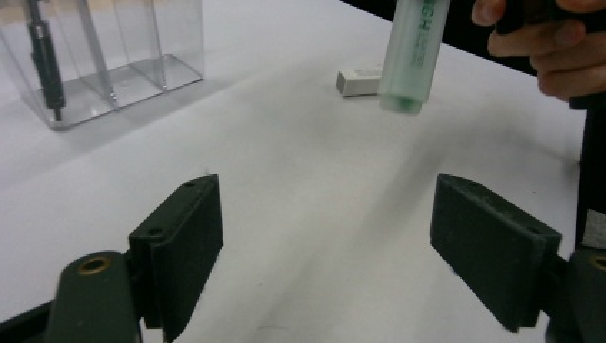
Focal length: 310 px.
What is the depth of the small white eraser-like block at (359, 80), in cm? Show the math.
Actual size ≈ 2.5 cm
Edge pixels: (358, 68), (361, 94)
Apparent size = √((361 - 358)² + (94 - 68)²) = 26 px
Depth = focal length · actual size / apparent size = 310 · 2.5 / 26 = 29.8 cm
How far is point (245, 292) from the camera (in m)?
0.16
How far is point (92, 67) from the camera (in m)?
0.20
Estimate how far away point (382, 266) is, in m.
0.18
